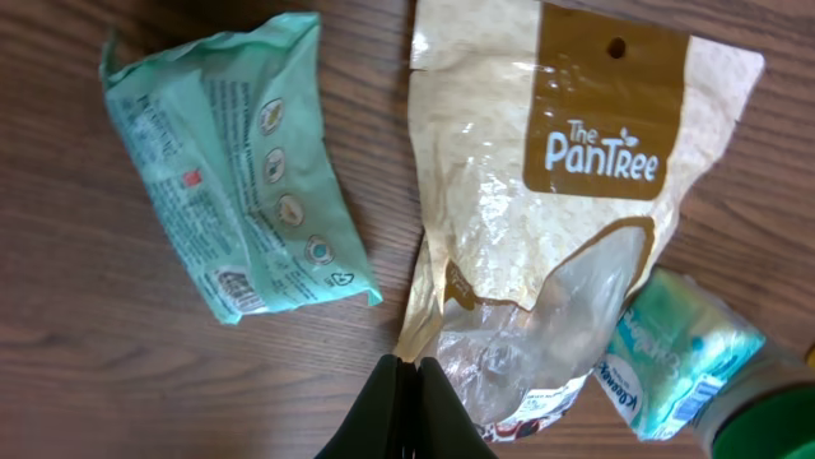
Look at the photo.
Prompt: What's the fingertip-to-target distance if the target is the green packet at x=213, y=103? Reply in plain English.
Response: Straight-line range from the fingertips to the green packet at x=213, y=103: 4.0 inches.

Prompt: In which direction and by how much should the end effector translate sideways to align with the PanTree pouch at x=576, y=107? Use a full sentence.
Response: With respect to the gripper tips, the lateral displacement of the PanTree pouch at x=576, y=107 is 2.4 inches right.

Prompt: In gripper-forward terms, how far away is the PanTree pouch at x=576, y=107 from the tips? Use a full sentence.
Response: The approach-axis offset between the TCP and the PanTree pouch at x=576, y=107 is 3.4 inches.

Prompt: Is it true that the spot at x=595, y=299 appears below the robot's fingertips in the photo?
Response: No.

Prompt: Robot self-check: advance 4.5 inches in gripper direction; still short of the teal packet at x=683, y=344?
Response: no

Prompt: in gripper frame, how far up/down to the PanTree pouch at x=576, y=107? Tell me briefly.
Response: Shift 1.8 inches up.

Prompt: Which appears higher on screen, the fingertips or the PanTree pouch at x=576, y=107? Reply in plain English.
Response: In the shot, the PanTree pouch at x=576, y=107 appears higher than the fingertips.

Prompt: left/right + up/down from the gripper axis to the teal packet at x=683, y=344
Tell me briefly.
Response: Move the gripper 4.8 inches right and 2.1 inches down.

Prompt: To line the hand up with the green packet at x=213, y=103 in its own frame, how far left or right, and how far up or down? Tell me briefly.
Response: It's 2.4 inches left and 2.0 inches up.

